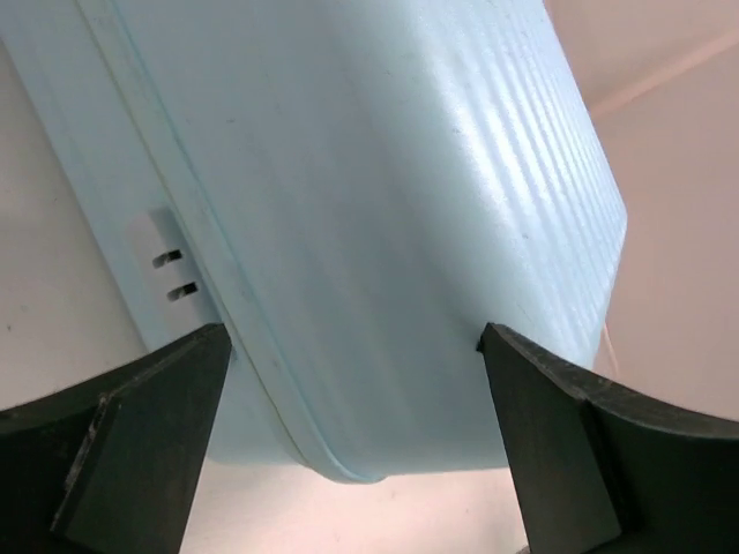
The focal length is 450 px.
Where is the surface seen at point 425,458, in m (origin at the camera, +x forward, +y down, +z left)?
(0.174, 0.068, -0.020)

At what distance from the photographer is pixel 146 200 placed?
20.5cm

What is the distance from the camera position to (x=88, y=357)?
0.251 metres

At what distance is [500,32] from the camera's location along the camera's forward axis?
0.229m

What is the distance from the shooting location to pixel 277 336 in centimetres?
18.4

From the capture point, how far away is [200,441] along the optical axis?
0.124m

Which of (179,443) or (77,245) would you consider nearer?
(179,443)

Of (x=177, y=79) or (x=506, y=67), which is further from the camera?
(x=506, y=67)

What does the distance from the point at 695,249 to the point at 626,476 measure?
2.970 feet

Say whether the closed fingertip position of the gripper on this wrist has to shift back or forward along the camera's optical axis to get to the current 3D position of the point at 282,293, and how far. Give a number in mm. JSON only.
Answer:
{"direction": "forward", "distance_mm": 28}

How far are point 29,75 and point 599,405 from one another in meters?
0.299

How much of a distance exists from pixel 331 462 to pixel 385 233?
0.328ft

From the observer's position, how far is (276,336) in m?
0.184

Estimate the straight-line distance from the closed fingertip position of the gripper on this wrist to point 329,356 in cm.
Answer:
3.1

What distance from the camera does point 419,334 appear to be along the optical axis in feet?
0.522

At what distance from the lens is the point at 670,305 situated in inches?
31.51

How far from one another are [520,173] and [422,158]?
0.059 m

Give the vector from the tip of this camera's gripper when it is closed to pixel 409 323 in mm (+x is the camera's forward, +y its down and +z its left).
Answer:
(10, -2, -19)

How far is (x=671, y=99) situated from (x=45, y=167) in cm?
100.5

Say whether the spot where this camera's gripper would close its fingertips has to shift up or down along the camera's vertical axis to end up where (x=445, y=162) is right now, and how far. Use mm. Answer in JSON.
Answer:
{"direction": "up", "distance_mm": 58}

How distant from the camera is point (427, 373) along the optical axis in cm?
16.2

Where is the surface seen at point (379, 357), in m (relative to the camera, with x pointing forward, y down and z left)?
(0.167, 0.027, -0.002)

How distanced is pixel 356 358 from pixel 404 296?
0.107 ft

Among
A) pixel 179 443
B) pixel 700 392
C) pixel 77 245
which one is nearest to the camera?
pixel 179 443

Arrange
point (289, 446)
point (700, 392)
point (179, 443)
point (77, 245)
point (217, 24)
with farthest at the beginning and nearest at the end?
point (700, 392) > point (77, 245) > point (289, 446) > point (217, 24) > point (179, 443)

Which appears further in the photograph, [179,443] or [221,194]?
[221,194]

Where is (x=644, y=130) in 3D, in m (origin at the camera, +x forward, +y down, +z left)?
(0.876, -0.299, -0.533)
